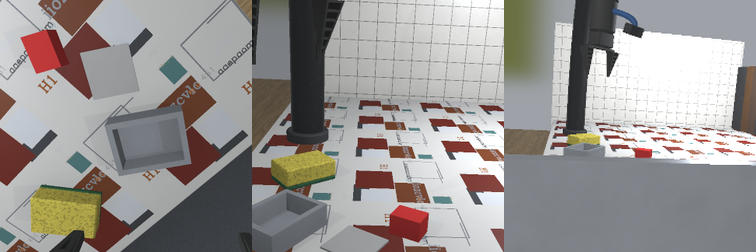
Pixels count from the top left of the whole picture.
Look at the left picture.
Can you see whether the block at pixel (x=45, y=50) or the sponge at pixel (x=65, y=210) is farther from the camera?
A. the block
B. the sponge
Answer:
B
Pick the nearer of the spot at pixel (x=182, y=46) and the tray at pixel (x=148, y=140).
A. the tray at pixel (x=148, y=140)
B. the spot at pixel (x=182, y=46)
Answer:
B
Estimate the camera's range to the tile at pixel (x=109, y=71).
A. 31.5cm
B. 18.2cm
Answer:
A
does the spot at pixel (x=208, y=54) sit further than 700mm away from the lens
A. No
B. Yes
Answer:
A
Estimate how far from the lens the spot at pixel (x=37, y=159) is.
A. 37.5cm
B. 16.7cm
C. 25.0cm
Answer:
A
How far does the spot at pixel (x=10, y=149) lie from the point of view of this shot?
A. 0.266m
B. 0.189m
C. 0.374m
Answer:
C
